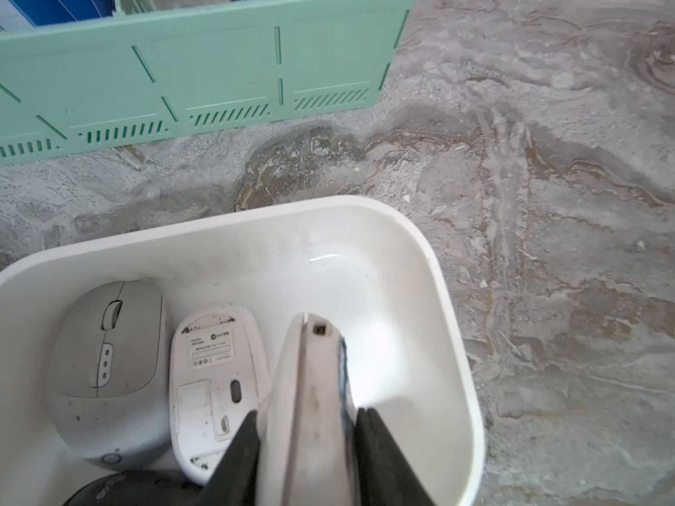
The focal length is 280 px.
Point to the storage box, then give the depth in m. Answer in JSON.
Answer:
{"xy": [438, 280], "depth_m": 0.153}

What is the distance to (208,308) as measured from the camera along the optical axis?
0.17m

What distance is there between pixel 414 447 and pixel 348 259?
0.12 meters

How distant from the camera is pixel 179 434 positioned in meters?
0.15

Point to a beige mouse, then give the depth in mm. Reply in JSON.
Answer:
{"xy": [111, 350], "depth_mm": 149}

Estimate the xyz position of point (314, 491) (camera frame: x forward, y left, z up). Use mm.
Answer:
(60, 5, -48)

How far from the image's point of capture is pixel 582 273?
9.69 inches

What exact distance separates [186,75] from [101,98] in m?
0.05

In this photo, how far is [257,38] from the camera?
15.8cm

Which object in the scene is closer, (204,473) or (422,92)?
(204,473)

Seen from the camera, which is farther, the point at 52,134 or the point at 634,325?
the point at 634,325

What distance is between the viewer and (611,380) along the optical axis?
23.3cm

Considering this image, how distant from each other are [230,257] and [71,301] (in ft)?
0.32

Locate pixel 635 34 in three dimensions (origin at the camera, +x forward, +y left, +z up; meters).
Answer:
(0.305, -0.283, 0.196)

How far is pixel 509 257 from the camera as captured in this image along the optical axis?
23.9cm

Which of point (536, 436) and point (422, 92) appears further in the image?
point (422, 92)

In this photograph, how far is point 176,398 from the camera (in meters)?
0.15

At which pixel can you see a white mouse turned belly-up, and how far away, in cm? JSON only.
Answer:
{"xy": [211, 372], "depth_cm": 16.0}

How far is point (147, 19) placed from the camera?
0.430 ft

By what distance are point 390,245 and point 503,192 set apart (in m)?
0.14
